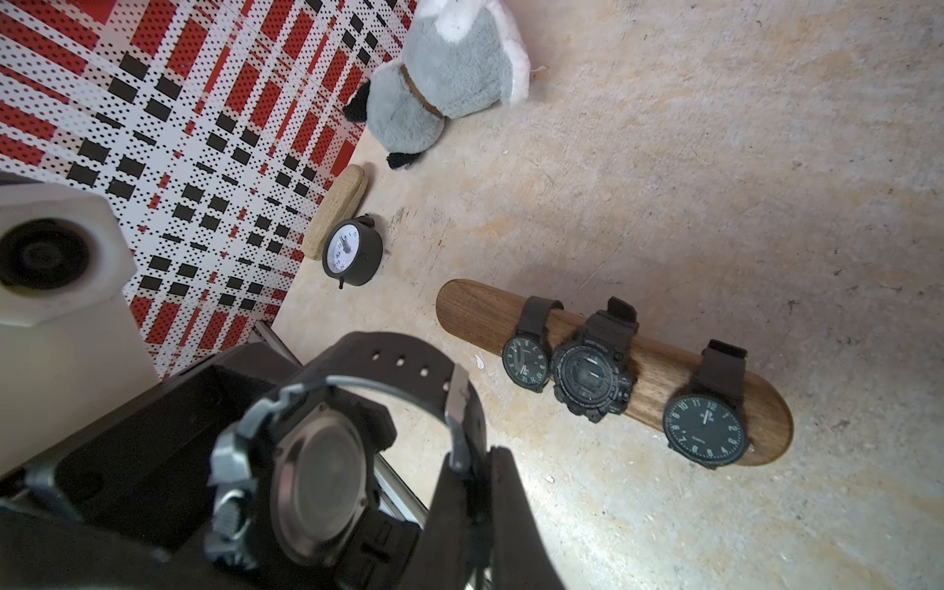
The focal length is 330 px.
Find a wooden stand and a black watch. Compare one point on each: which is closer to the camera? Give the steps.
Wooden stand: pixel (477, 310), depth ≈ 28.5 cm
Black watch: pixel (595, 375), depth ≈ 21.4 cm
Compare the depths: 21.4 < 28.5
Closer to the camera: black watch
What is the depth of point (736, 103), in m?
0.300
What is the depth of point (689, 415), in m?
0.191
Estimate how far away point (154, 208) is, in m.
0.455
